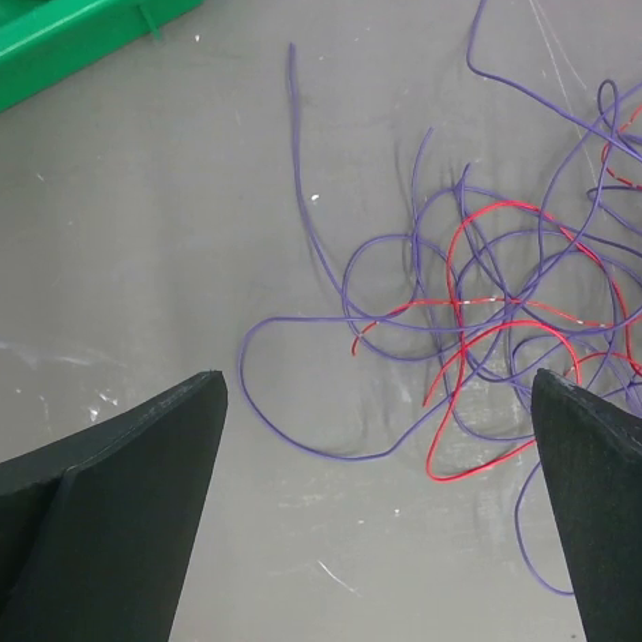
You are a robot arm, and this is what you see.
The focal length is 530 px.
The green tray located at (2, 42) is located 21.3 centimeters from the end effector's fingertips.
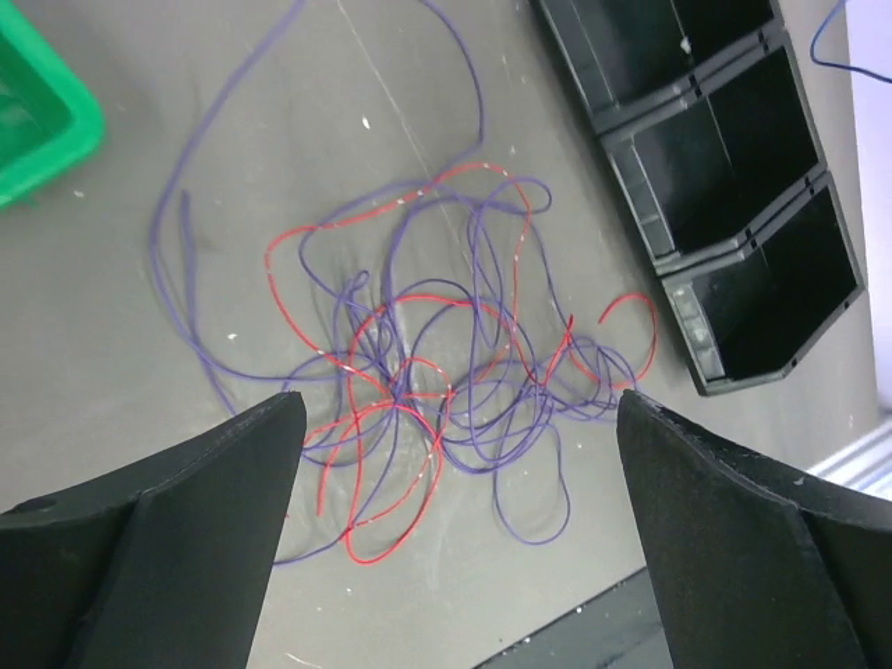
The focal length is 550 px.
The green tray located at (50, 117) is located 25.8 centimeters from the end effector's fingertips.
